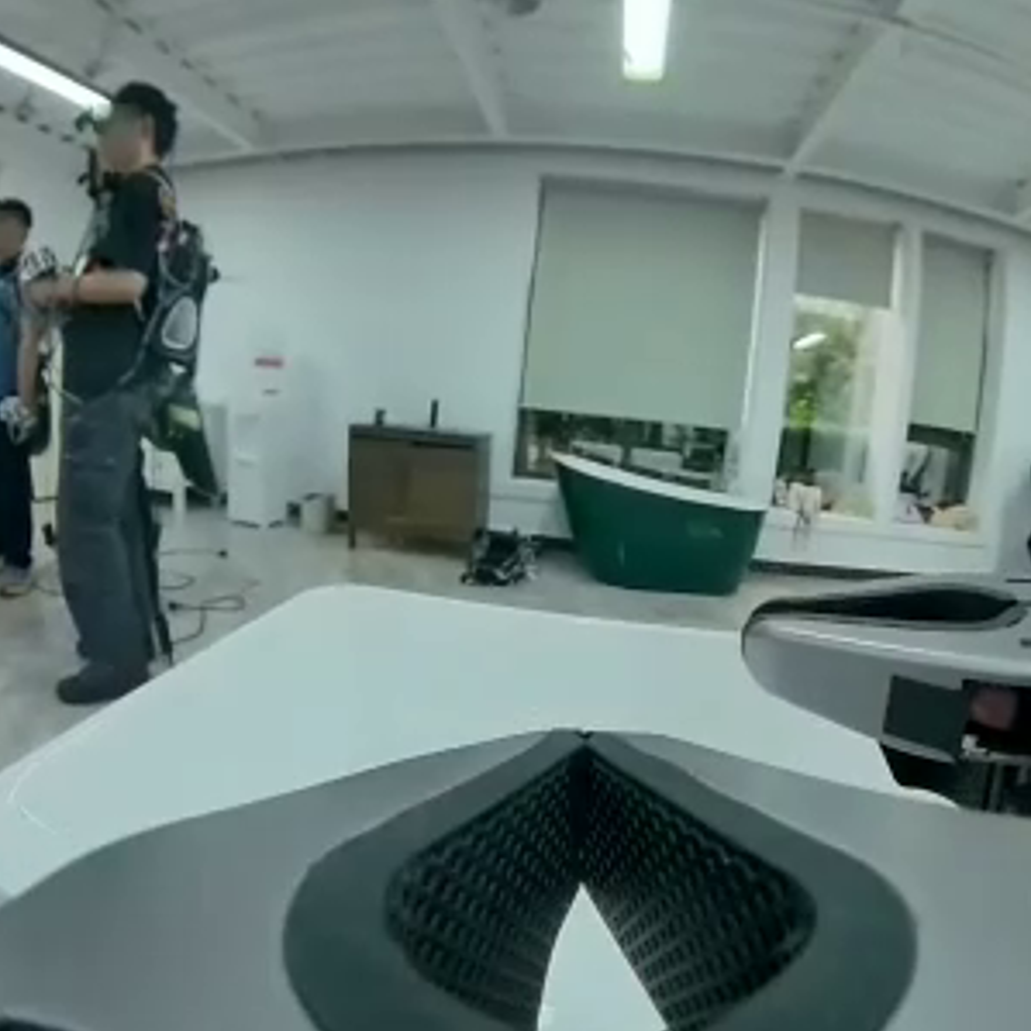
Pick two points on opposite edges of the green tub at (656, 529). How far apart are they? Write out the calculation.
Physical size ≈ 105.4 cm
Edges: (567, 513), (751, 560)
Apparent size = √((751 - 567)² + (560 - 513)²) = 190 px
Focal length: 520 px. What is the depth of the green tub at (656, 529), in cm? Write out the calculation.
Distance from the camera = focal length × physical size / apparent size = 520 × 105.4 / 190 = 288.5 cm
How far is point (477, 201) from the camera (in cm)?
323.9
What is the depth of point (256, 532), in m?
2.94
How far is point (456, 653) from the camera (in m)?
0.76
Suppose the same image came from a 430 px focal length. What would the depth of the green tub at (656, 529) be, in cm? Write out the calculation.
Distance from the camera = focal length × physical size / apparent size = 430 × 105.4 / 190 = 238.5 cm
